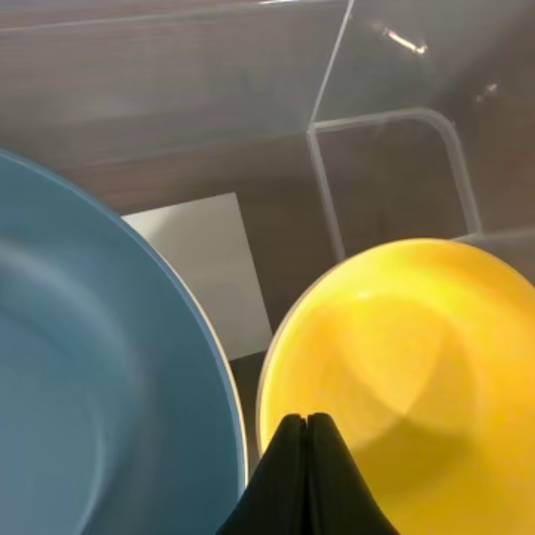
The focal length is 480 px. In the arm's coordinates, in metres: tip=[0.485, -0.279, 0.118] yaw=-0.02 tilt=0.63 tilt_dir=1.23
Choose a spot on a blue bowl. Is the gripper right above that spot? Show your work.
Blue bowl: pixel (37, 413)
Going straight down, the gripper lands at: (263, 397)
Offset right in the picture ~ -0.077 m
Offset up in the picture ~ -0.009 m
Picture right, in the arm's axes = (cos(yaw), sin(yaw)) = (cos(-0.02), sin(-0.02)) = (1.000, -0.020)
Picture up, in the arm's axes = (-sin(yaw), cos(yaw)) = (0.020, 1.000)
Move = offset right * picture right + offset up * picture up = -0.077 * (1.000, -0.020) + (-0.009) * (0.020, 1.000) = (-0.077, -0.007) m
Target = tip + move = (0.485, -0.279) + (-0.077, -0.007) = (0.408, -0.286) m
Length of the move = sqrt((-0.077)**2 + (-0.007)**2) = 0.077 m
Lined up (within 0.02 m)? 0.077 >= 0.02, so no
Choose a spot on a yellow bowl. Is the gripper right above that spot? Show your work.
Yellow bowl: pixel (421, 349)
Going straight down, the gripper lands at: (263, 397)
Offset right in the picture ~ 0.071 m
Offset up in the picture ~ 0.014 m
Picture right, in the arm's axes = (cos(yaw), sin(yaw)) = (cos(-0.02), sin(-0.02)) = (1.000, -0.020)
Picture up, in the arm's axes = (-sin(yaw), cos(yaw)) = (0.020, 1.000)
Move = offset right * picture right + offset up * picture up = 0.071 * (1.000, -0.020) + 0.014 * (0.020, 1.000) = (0.071, 0.013) m
Target = tip + move = (0.485, -0.279) + (0.071, 0.013) = (0.556, -0.266) m
Length of the move = sqrt(0.071**2 + 0.013**2) = 0.072 m
Lined up (within 0.02 m)? 0.072 >= 0.02, so no
